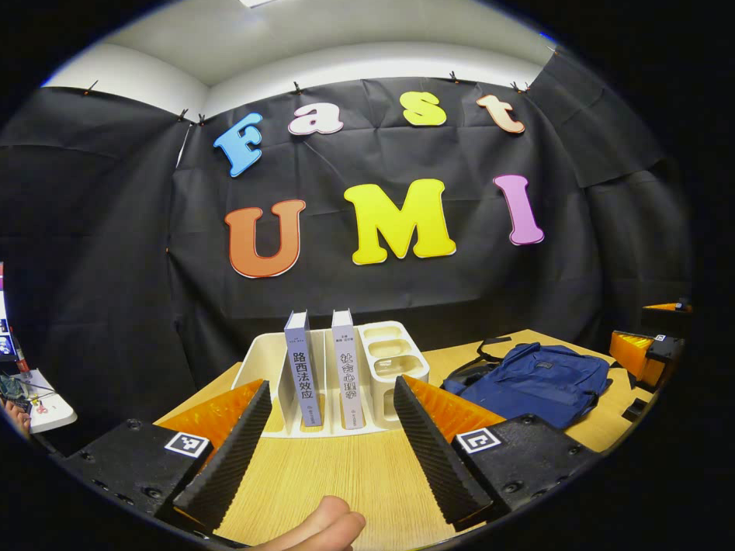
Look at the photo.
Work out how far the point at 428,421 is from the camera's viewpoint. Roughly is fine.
About 92 millimeters.
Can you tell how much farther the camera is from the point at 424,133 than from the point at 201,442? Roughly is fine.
About 722 millimeters.
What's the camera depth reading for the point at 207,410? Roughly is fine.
About 84 millimeters.
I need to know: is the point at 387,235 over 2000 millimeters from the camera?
No.
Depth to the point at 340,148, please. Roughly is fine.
About 791 millimeters.
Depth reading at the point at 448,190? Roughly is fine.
About 773 millimeters.
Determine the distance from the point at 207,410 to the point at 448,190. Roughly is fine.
About 877 millimeters.
